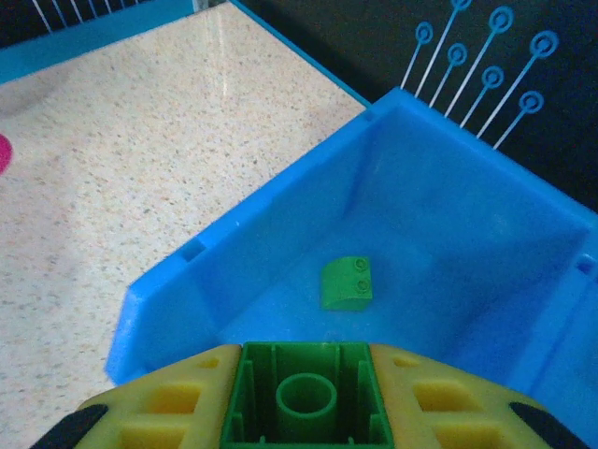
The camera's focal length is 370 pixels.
For this image, determine the depth of the spot at pixel (106,323). (in cm)
approximately 25.7cm
For this image, determine the depth of the spot at pixel (114,109). (in cm)
approximately 36.0cm
For this image, determine the depth of the spot at pixel (463,82). (in cm)
approximately 32.3cm
